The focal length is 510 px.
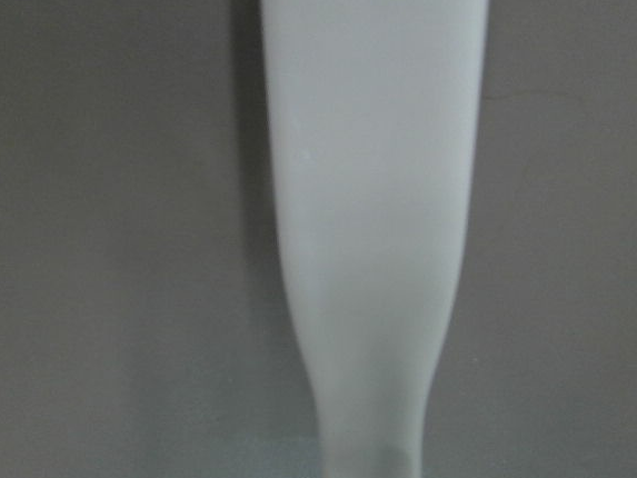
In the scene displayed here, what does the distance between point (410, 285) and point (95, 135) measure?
120 mm

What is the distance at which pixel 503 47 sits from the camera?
0.171 metres

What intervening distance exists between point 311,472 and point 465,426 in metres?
0.078

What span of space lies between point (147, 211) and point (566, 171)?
0.157 meters

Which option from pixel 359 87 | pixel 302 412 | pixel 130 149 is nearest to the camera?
pixel 359 87

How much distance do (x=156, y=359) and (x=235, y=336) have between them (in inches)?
1.38

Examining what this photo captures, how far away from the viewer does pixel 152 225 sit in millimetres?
191

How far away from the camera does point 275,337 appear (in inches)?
8.52

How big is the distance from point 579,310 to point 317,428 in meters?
0.128

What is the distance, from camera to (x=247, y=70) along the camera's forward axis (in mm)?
170

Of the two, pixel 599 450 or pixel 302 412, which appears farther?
pixel 599 450

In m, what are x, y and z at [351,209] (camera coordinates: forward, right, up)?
(0.166, 0.011, 0.010)

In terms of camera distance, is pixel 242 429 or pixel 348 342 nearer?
pixel 348 342

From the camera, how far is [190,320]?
0.688 feet

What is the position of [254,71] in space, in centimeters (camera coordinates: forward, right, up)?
(17.1, -2.1, 5.6)

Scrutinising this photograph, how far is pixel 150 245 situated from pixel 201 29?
8.0 centimetres

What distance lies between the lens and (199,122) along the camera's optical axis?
17.6 cm

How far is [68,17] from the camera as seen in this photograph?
0.159 m

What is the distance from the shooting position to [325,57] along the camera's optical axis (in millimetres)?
153

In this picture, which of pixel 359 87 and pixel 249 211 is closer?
pixel 359 87

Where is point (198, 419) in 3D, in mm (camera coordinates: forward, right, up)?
(232, -54, -81)

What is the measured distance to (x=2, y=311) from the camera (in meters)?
0.201

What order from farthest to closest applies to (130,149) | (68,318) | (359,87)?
(68,318)
(130,149)
(359,87)
